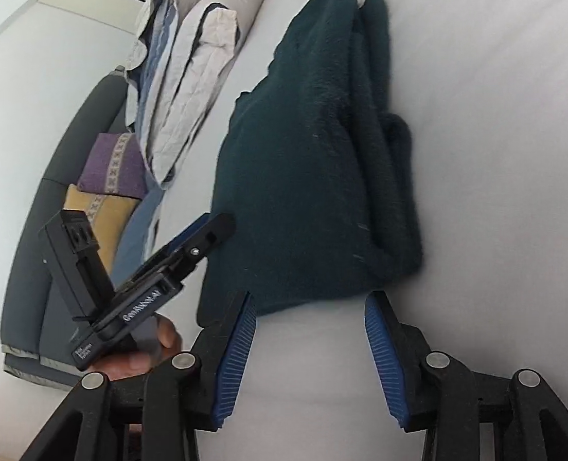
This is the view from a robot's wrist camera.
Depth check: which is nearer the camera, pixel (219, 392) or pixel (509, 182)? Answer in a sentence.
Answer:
The nearer one is pixel (219, 392).
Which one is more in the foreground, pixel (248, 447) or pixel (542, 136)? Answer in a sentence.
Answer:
Pixel (542, 136) is nearer the lens.
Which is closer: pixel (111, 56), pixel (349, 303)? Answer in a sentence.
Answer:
Pixel (349, 303) is closest.
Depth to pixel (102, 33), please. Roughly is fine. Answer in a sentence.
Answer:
That's 203 cm.
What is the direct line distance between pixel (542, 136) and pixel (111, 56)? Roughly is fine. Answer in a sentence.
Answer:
That's roughly 287 cm.
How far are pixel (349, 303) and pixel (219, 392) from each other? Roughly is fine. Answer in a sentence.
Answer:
I'd say 10 cm.
